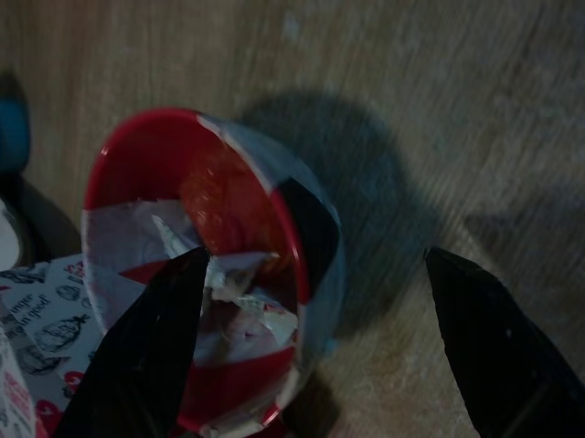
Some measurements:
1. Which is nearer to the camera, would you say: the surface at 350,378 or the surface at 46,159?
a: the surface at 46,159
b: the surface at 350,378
b
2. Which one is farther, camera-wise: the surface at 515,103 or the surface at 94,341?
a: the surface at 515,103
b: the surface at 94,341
b
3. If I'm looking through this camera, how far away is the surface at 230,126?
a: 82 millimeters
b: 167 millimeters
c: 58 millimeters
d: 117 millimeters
d
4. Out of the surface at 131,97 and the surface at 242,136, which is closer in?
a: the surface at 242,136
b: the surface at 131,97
a
